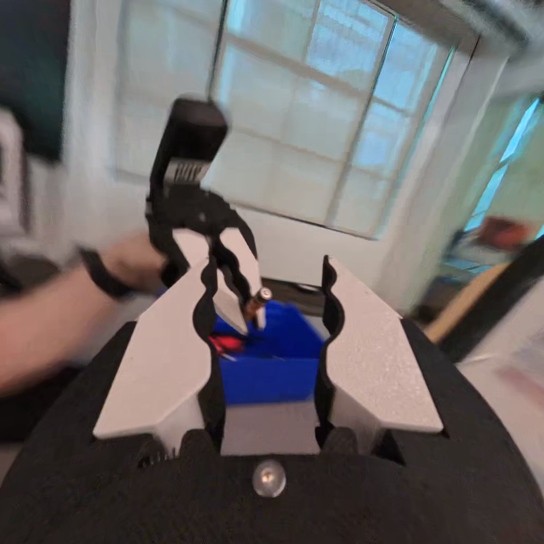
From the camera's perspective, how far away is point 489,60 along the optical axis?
2.796m

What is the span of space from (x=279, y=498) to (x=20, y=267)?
2.635 metres

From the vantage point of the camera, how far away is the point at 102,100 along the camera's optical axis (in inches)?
90.98

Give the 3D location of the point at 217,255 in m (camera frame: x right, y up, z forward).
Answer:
(-0.049, 0.015, 0.258)

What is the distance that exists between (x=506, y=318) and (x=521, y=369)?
0.071 m

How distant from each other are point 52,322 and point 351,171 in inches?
128.68

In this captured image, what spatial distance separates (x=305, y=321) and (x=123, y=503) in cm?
55.3

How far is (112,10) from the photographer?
2.161 metres

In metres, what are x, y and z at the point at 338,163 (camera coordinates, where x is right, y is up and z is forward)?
(0.714, 1.160, 3.093)

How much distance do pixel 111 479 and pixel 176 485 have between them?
0.047ft

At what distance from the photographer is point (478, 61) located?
2.900 metres

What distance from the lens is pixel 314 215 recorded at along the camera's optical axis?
3.222m

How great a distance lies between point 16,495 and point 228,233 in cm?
22.8

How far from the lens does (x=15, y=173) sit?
0.698 meters

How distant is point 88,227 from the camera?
2.579m

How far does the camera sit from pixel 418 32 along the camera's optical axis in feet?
9.318

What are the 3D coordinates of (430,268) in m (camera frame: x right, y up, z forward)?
(1.921, 0.041, 3.438)

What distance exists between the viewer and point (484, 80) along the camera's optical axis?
2807 millimetres
